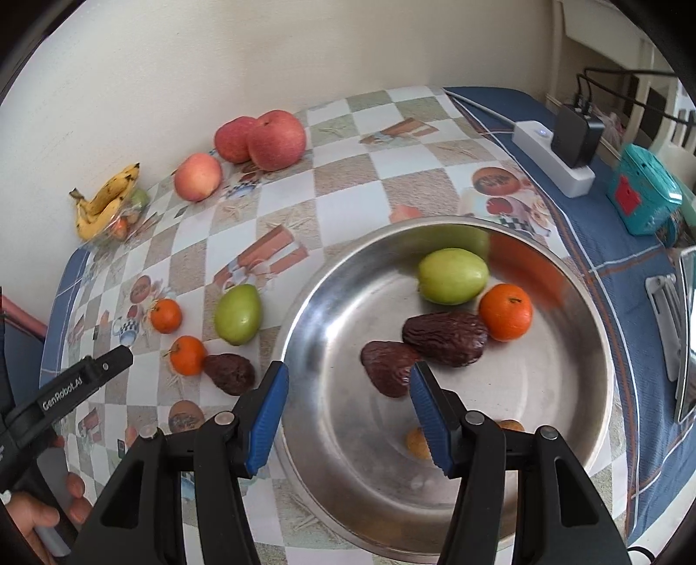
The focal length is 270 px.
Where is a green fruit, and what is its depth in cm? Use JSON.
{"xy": [452, 274], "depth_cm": 15.9}
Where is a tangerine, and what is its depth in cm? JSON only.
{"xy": [505, 311], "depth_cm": 14.2}
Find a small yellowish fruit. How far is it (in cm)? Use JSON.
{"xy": [417, 443], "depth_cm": 13.8}
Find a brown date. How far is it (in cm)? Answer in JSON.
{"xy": [230, 372], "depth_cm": 16.9}
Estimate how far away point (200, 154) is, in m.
0.280
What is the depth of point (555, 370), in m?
0.141
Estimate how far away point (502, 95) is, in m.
0.298
